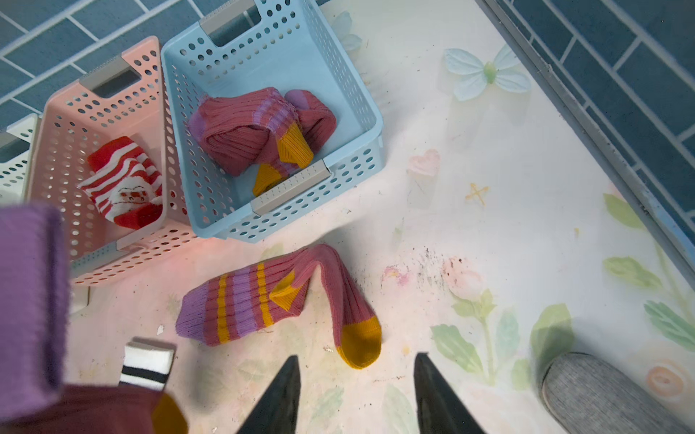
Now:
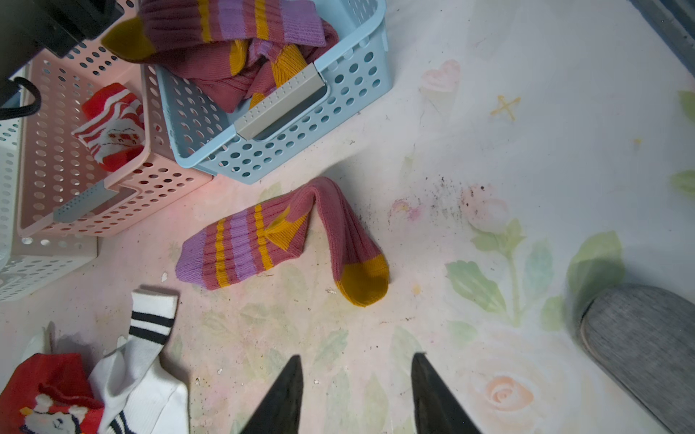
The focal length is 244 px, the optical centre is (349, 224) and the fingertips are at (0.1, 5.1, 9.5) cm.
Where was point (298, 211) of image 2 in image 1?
[302, 276]
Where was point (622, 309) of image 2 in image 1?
[571, 376]
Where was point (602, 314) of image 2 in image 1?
[557, 379]
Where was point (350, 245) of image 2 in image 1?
[347, 307]
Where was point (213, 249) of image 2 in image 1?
[215, 305]
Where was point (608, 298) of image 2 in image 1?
[560, 365]
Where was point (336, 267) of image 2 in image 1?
[336, 329]
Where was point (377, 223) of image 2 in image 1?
[371, 286]
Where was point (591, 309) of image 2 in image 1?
[549, 374]
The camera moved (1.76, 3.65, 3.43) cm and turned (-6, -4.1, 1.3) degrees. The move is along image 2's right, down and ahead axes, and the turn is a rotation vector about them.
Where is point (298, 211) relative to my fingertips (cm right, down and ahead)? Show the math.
In image 1: (302, 276)
Lens distortion: small, but non-square pixels can throw off triangulation
Depth by eye ~ 21.9 cm
Right of the camera = (x - centre x) * depth / focal length = (298 - 349) * 21.9 / 244 = -4.6 cm
Down from the camera = (y - centre y) * depth / focal length = (211 - 224) * 21.9 / 244 = -1.2 cm
Offset = (right, down, depth) - fingertips = (-4.6, -1.2, 21.9) - (0.1, 5.1, 9.5) = (-4.7, -6.3, 12.4) cm
Between the fingers? no
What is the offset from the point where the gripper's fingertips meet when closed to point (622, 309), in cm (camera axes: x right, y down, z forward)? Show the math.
In image 1: (571, 376)
Lens distortion: small, but non-square pixels can throw off triangulation
Depth by eye ~ 15.1 cm
Right of the camera ~ 16.9 cm
Down from the camera ~ 4.9 cm
Offset = (right, down, depth) - fingertips = (16.9, 4.9, 15.1) - (0.1, 5.1, 9.5) = (16.8, -0.2, 5.6) cm
Between the fingers? no
